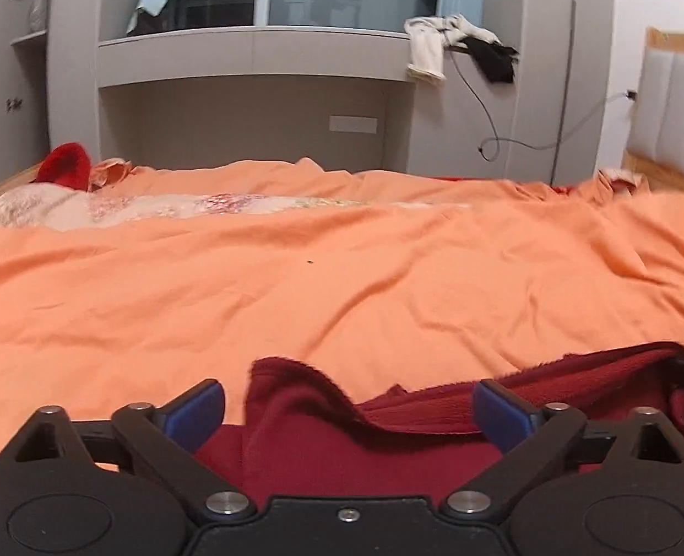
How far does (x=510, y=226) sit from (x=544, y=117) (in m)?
1.49

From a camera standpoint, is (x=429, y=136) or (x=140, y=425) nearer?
(x=140, y=425)

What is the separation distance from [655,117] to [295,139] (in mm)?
1763

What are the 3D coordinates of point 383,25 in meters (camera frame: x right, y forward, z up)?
(0.248, 2.201, 1.578)

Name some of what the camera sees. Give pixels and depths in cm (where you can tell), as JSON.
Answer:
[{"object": "dark red knitted garment", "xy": [399, 456]}, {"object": "wrinkled orange bedsheet", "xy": [344, 290], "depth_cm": 36.8}]

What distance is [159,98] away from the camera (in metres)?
1.93

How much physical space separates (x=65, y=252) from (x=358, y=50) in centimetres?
148.0

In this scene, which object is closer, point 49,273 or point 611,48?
point 49,273

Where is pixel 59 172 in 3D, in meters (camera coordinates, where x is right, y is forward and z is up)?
(-0.805, 0.934, 0.303)

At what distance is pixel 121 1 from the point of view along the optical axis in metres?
1.41

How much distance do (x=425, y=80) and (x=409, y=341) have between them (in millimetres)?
1531

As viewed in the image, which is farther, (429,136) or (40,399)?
(429,136)

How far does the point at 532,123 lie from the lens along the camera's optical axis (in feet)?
5.49

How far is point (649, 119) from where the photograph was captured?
1106 millimetres

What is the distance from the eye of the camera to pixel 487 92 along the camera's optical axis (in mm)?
1598

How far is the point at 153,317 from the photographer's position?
0.33 metres

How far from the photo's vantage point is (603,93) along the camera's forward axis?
160.2 centimetres

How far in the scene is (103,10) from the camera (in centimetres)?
128.5
